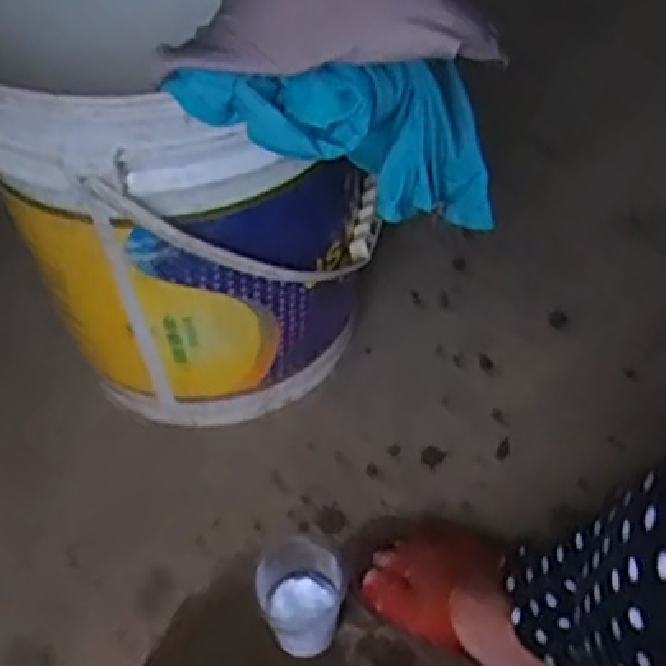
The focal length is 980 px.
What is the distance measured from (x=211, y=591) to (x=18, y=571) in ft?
0.511

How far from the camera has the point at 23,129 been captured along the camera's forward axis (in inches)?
23.93

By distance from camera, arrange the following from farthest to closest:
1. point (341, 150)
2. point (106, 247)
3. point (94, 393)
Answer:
1. point (94, 393)
2. point (106, 247)
3. point (341, 150)

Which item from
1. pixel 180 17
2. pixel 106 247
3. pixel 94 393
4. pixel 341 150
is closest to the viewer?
pixel 341 150

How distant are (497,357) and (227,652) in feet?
1.124

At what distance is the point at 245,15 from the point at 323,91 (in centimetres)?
6.7

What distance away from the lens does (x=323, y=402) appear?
864mm

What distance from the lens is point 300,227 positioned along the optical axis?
72.2cm

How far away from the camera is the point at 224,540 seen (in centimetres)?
80.2

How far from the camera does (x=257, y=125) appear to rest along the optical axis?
22.90 inches

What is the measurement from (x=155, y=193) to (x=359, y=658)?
35.6 cm

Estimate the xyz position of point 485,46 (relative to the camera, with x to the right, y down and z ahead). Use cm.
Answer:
(8.7, -16.4, 54.8)

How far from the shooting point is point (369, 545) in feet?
2.514

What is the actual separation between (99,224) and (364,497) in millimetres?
313

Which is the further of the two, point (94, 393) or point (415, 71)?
point (94, 393)

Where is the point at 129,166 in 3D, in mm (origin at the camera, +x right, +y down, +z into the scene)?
(-126, -103, 615)

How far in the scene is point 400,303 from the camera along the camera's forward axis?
0.929 m

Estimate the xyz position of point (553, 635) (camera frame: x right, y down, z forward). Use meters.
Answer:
(0.116, 0.158, 0.523)

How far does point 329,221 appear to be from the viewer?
2.493ft

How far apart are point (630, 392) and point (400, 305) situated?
22.5 centimetres

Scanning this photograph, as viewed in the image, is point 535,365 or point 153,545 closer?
point 153,545

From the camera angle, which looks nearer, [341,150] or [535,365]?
[341,150]

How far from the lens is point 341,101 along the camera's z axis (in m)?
0.575
